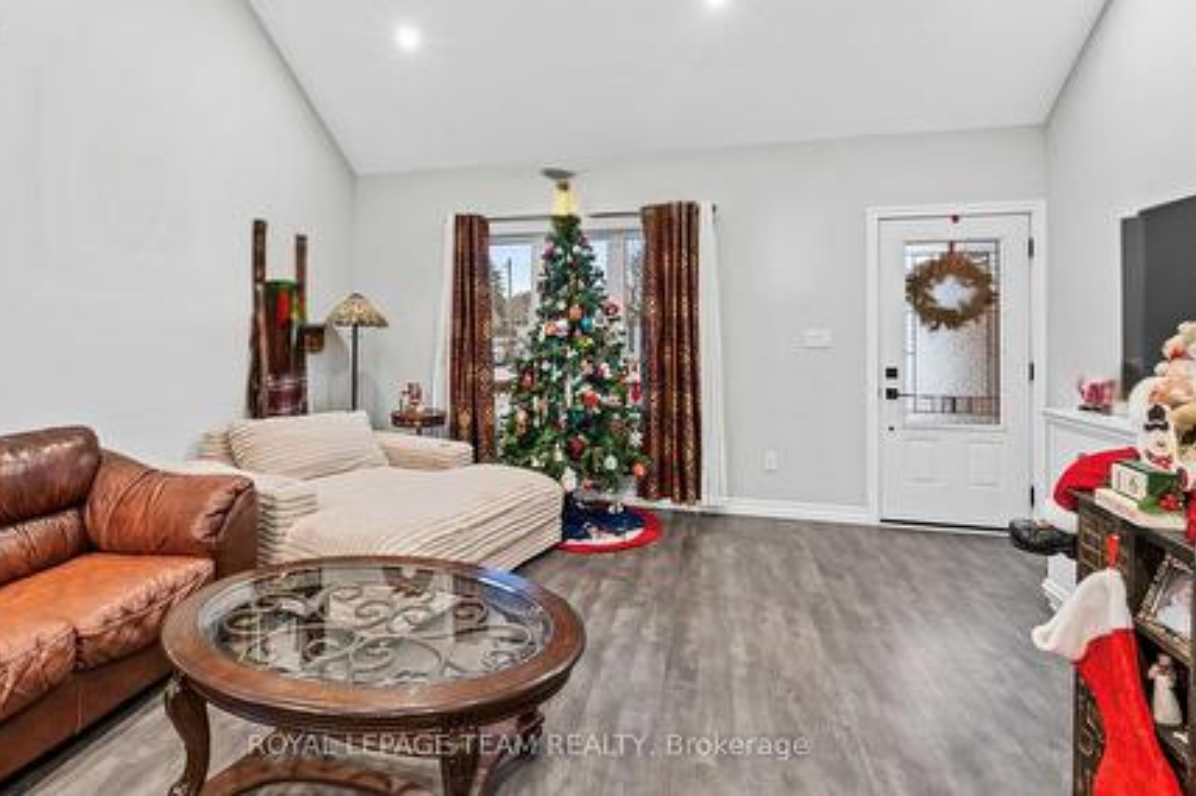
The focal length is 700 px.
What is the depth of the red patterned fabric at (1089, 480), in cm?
161.3
